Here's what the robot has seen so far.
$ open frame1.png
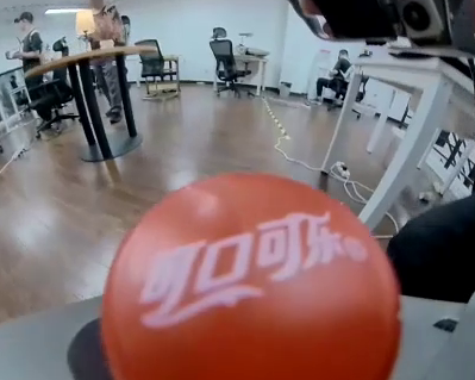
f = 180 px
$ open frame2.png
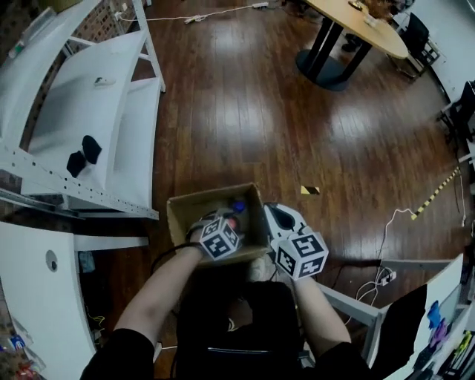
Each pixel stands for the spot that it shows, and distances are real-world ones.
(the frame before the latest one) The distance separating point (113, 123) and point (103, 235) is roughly 1.66 m.
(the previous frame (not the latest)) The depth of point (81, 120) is 1.18 m.
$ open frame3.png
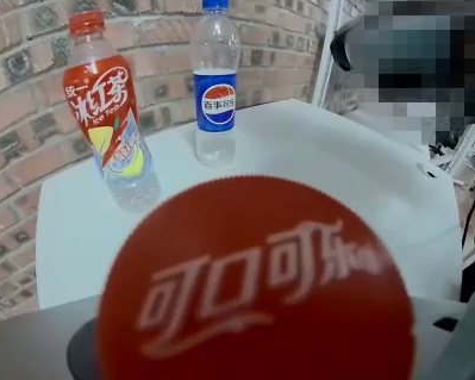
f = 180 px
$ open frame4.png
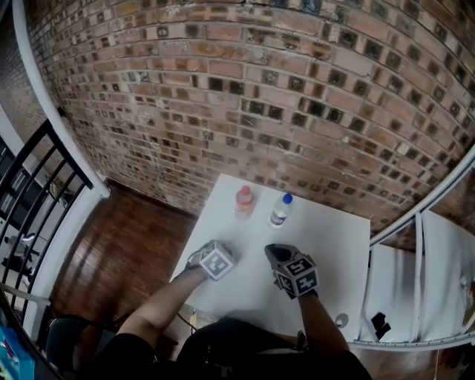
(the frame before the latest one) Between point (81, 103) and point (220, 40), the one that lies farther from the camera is point (220, 40).
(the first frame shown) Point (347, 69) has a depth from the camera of 2.54 m.
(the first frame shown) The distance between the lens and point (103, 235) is 0.68 m.
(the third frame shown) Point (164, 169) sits 0.29 m from the camera.
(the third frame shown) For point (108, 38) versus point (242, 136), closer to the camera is point (108, 38).
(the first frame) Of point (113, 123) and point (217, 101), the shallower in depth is point (113, 123).
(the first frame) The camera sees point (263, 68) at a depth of 3.14 m.
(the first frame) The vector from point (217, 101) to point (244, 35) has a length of 1.80 m.
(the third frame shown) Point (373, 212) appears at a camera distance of 0.24 m.
